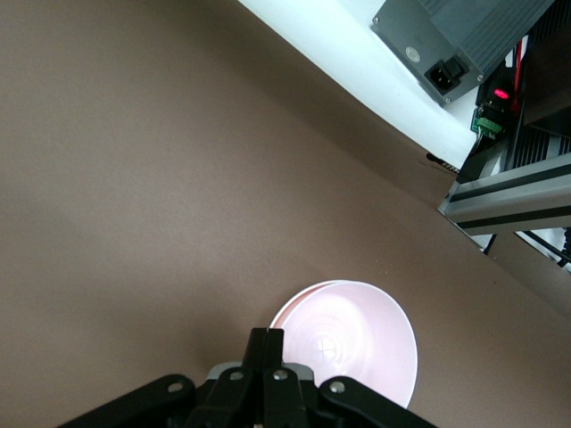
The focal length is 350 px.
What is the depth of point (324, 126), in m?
0.318
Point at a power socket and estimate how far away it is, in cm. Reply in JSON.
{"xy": [441, 78], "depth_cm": 34.1}
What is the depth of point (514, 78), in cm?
37.9
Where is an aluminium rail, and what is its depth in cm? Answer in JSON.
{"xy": [517, 192], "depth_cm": 25.9}
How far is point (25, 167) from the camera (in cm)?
25.4
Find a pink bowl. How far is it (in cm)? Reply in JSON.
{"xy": [353, 342], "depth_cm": 27.9}
